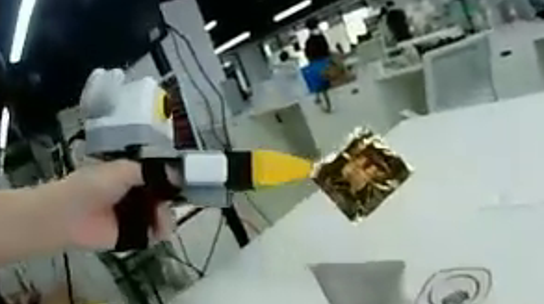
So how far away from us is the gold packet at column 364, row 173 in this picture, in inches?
11.7in

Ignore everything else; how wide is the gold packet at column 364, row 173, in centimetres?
5.9cm

